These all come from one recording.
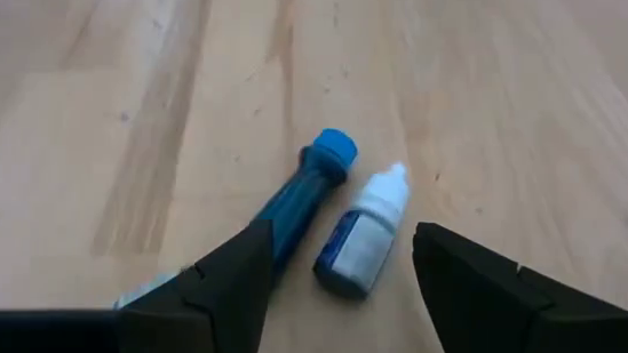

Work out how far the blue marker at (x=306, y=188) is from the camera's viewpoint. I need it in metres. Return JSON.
{"result_m": 0.134}
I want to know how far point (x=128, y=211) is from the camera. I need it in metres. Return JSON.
{"result_m": 0.147}
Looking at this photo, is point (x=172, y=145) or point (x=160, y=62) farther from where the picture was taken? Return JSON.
{"result": "point (x=160, y=62)"}
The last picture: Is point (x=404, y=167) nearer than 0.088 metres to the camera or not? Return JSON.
{"result": false}
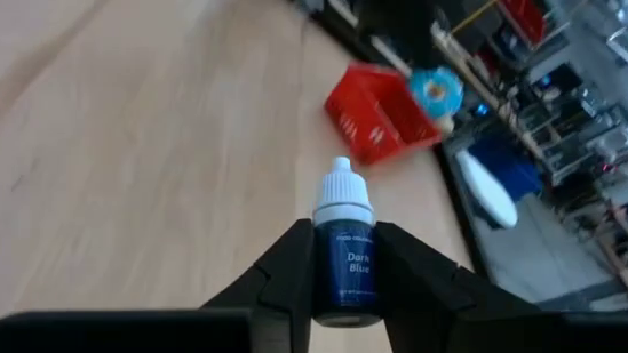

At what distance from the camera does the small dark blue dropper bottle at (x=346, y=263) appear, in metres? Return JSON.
{"result_m": 0.091}
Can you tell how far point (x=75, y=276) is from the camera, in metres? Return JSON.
{"result_m": 0.164}
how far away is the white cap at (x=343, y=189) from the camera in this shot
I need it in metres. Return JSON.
{"result_m": 0.105}
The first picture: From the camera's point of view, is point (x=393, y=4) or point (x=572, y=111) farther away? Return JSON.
{"result": "point (x=393, y=4)"}
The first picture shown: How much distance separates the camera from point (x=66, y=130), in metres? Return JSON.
{"result_m": 0.173}
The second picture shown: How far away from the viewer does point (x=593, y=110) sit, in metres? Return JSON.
{"result_m": 4.151}
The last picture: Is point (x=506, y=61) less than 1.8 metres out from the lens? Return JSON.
{"result": false}
